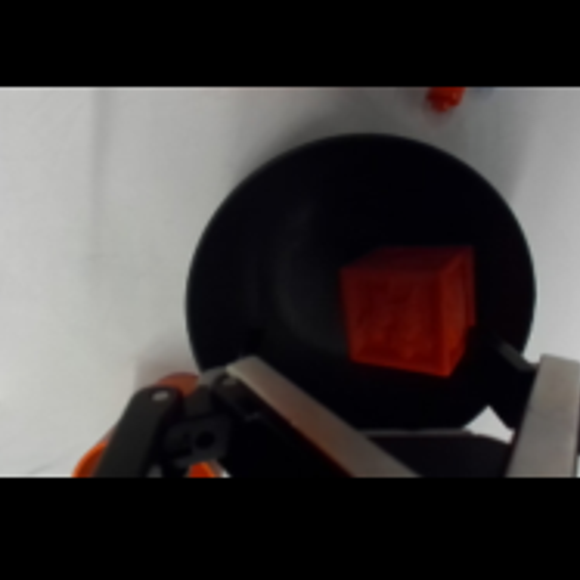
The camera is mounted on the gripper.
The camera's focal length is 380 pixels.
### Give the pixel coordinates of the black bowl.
column 237, row 283

